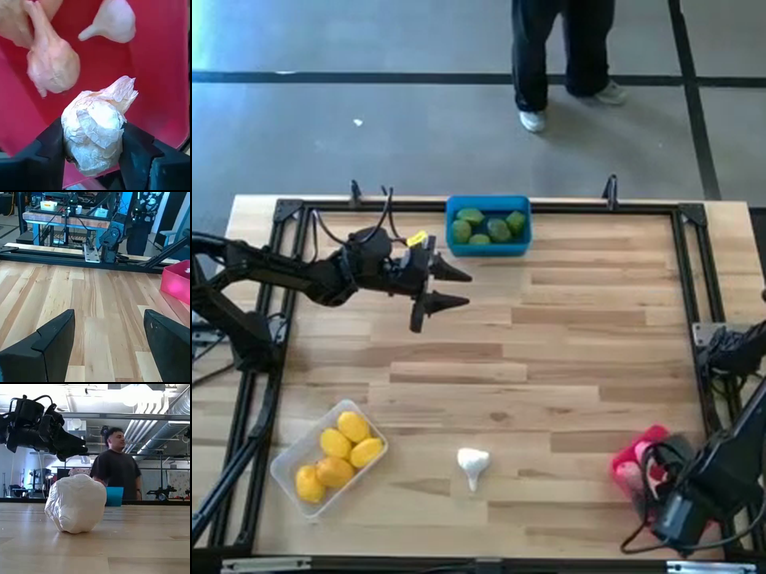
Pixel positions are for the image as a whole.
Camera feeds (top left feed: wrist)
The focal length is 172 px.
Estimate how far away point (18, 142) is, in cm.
12.5
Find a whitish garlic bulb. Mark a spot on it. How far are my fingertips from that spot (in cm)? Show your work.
Where the fingertips would meet: at (94, 124), depth ≈ 10.9 cm
Whitish garlic bulb: at (94, 126), depth ≈ 8.8 cm
Ahead = object depth − fingertip depth = 8.8 − 10.9 = -2.1 cm
Right of the fingertips ≈ -0.2 cm
Down from the fingertips ≈ -0.2 cm
Total distance = √(ahead² + right² + down²) = √((-2.1)² + (-0.2)² + (-0.2)²) = 2.1 cm
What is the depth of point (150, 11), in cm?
10.1
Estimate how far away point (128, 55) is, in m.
0.16
